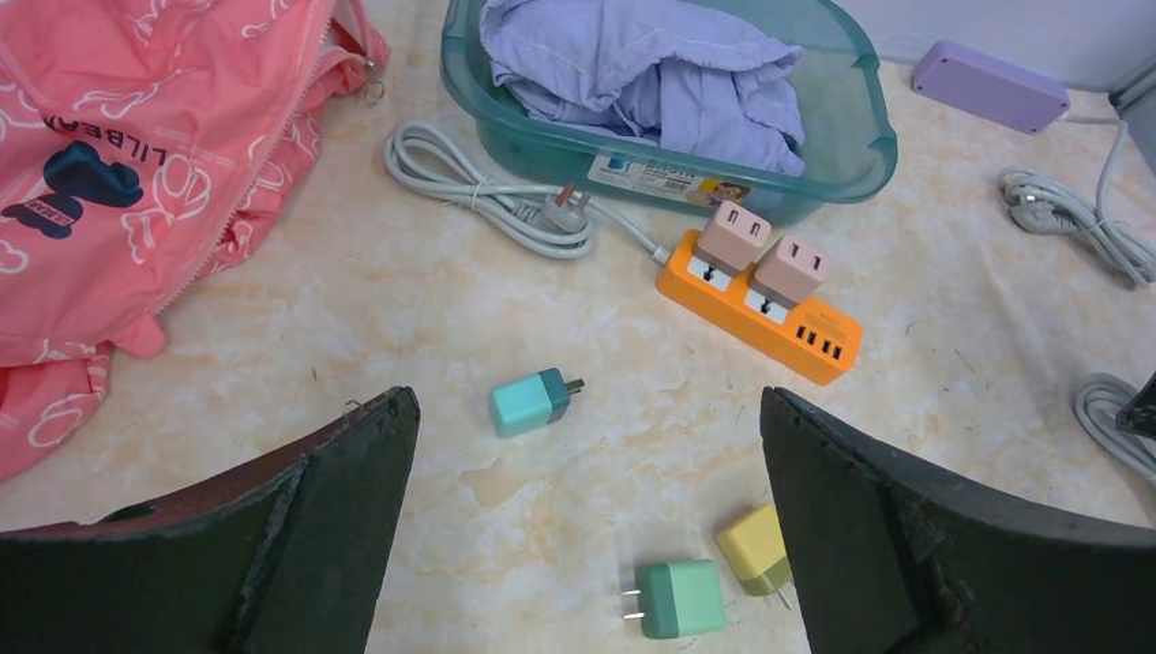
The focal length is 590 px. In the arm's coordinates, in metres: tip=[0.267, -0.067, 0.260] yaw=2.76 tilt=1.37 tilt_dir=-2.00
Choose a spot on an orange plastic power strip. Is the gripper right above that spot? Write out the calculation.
Orange plastic power strip: at (813, 344)
Where the gripper would land: (509, 546)
Offset right in the picture: about 0.215 m
Offset up in the picture: about 0.144 m
Picture right, in the arm's axes = (cos(yaw), sin(yaw)) = (cos(2.76), sin(2.76)) = (-0.928, 0.372)
Picture up, in the arm's axes = (-sin(yaw), cos(yaw)) = (-0.372, -0.928)
Move = offset right * picture right + offset up * picture up = 0.215 * (-0.928, 0.372) + 0.144 * (-0.372, -0.928) = (-0.253, -0.054) m
Target = tip + move = (0.267, -0.067) + (-0.253, -0.054) = (0.014, -0.121) m
Length of the move = sqrt((-0.253)^2 + (-0.054)^2) = 0.259 m
Lined up (within 0.02 m)? 0.259 >= 0.02, so no
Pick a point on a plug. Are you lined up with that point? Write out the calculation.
Plug: at (532, 401)
Where the gripper would land: (509, 546)
Offset right in the picture: about 0.005 m
Offset up in the picture: about 0.078 m
Picture right, in the arm's axes = (cos(yaw), sin(yaw)) = (cos(2.76), sin(2.76)) = (-0.928, 0.372)
Picture up, in the arm's axes = (-sin(yaw), cos(yaw)) = (-0.372, -0.928)
Move = offset right * picture right + offset up * picture up = 0.005 * (-0.928, 0.372) + 0.078 * (-0.372, -0.928) = (-0.034, -0.071) m
Target = tip + move = (0.267, -0.067) + (-0.034, -0.071) = (0.233, -0.138) m
Length of the move = sqrt((-0.034)^2 + (-0.071)^2) = 0.079 m
Lined up (within 0.02 m)? 0.079 >= 0.02, so no
